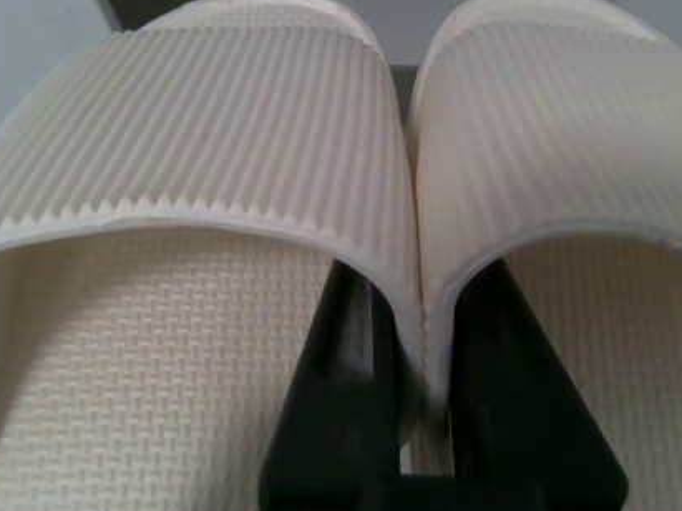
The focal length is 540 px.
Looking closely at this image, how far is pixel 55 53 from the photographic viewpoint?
0.901 feet

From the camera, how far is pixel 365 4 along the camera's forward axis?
37.0 cm

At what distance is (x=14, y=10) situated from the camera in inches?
10.05

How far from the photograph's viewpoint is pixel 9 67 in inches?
11.22

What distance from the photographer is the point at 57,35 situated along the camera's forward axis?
0.870 ft

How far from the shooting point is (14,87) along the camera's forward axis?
298 millimetres
